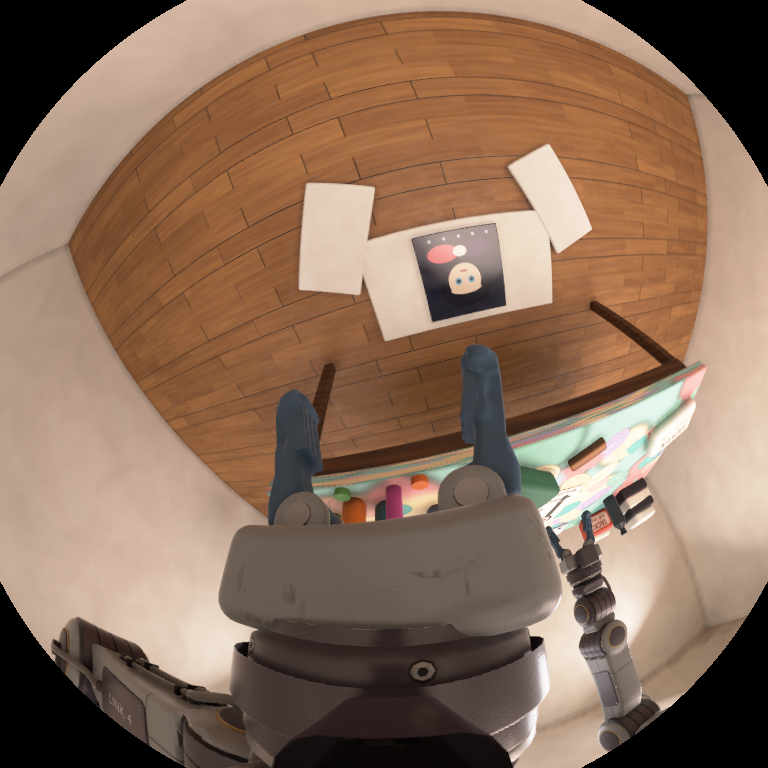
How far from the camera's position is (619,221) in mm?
751

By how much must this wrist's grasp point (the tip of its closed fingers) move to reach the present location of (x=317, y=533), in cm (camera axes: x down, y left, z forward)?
(3.1, 1.4, -7.6)

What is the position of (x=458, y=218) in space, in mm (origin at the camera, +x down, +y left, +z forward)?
(-660, -297, 864)

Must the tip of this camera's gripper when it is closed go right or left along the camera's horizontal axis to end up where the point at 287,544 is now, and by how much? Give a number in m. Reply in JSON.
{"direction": "left", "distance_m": 0.021}

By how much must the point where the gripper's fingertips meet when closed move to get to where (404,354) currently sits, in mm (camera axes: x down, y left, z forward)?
(-142, -98, 1118)

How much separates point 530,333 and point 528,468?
848 millimetres

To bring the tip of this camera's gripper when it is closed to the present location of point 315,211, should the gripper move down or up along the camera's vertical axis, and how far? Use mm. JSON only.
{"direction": "up", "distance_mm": 661}

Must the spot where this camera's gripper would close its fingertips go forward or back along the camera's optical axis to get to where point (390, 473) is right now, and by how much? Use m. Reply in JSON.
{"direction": "forward", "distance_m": 0.485}

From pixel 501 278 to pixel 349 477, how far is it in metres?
0.980

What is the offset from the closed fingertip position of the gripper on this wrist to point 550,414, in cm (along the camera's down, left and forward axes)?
(8.4, -46.1, 49.2)

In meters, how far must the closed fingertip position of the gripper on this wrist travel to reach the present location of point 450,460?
0.522

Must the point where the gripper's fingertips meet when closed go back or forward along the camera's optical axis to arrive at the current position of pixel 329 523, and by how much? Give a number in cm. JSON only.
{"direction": "back", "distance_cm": 5.5}

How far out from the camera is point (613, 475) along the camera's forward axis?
28.16 inches

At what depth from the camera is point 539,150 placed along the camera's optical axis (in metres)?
0.619

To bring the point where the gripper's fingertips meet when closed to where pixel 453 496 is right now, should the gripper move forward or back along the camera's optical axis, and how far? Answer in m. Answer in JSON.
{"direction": "back", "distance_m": 0.062}

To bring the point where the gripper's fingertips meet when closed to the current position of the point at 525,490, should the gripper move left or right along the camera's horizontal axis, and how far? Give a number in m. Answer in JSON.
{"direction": "right", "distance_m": 0.337}

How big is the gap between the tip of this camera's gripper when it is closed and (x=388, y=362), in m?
1.149

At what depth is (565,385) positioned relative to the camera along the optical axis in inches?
54.07

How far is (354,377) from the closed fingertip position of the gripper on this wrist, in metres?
1.203

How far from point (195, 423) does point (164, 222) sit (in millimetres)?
1349
